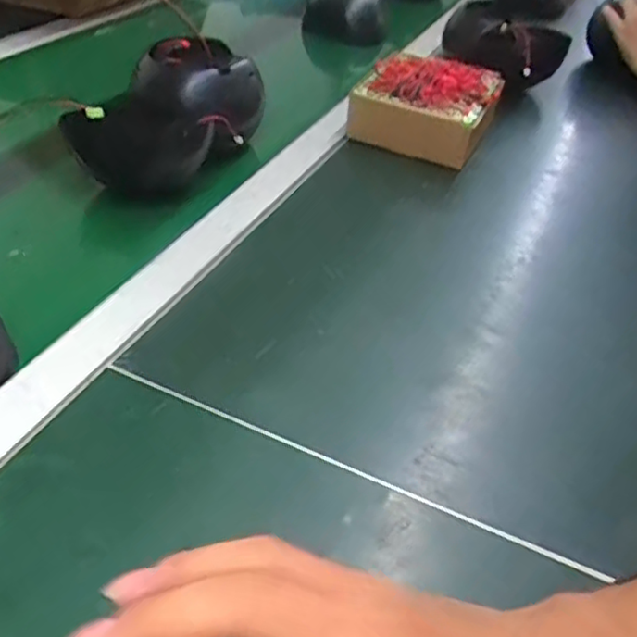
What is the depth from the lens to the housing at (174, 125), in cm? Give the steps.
Edges: (93, 176), (248, 57)
Real size parallel to the image plane ≈ 18.5 cm
Size in the image = √((248 − 93)² + (176 − 57)²) = 195 px
Focal length ≈ 670 px
Distance from the camera = focal length × real size ÷ size in the image = 670 × 18.5 ÷ 195 = 63.6 cm
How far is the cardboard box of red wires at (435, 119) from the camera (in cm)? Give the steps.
Edges: (353, 87), (488, 125)
Real size parallel to the image plane ≈ 15.9 cm
Size in the image = √((488 − 353)² + (125 − 87)²) = 140 px
Distance from the camera = focal length × real size ÷ size in the image = 670 × 15.9 ÷ 140 = 76.1 cm
